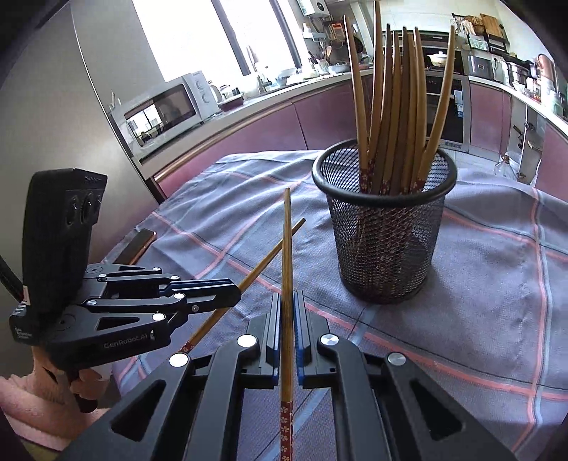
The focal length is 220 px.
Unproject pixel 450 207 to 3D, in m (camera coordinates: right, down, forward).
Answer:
(0.173, -0.040, 0.178)

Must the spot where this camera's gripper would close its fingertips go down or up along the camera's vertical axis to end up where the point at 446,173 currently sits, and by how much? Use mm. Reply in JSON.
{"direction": "up", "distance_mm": 79}

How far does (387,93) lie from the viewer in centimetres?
11.7

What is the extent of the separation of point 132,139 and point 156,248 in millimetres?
615

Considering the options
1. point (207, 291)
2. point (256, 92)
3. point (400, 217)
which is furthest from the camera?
point (256, 92)

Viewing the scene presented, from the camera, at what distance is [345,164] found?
0.149 m

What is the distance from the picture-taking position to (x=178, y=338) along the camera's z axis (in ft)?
0.593

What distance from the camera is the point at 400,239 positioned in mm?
105

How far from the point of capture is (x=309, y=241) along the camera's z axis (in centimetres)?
21.9

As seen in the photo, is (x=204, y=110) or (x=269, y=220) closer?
(x=269, y=220)

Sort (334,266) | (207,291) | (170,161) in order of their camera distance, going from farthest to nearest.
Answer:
(170,161) → (334,266) → (207,291)

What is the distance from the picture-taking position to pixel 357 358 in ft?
0.218

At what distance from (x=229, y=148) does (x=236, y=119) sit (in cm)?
11.9

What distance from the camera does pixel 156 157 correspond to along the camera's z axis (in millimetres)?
546

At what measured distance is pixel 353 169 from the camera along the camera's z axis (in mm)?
154

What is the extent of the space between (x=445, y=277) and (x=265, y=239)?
0.611ft

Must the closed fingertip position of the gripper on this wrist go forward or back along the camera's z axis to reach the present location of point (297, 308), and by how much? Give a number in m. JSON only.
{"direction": "back", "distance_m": 0.027}

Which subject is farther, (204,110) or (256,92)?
(256,92)

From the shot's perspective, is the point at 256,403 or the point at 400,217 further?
the point at 256,403

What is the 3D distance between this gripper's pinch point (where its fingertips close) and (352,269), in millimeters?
55

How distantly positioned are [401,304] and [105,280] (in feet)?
0.739

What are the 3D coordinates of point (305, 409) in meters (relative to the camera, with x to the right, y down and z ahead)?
(0.013, 0.107, 0.113)

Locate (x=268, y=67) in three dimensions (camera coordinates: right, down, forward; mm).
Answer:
(-125, -1328, 1218)

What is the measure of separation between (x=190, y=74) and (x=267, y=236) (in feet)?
2.913

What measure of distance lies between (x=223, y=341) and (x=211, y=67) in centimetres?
166.9

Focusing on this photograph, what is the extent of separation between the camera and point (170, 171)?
1.907ft

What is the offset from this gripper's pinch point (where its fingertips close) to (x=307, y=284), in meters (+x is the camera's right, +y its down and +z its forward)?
(0.018, -0.004, 0.055)
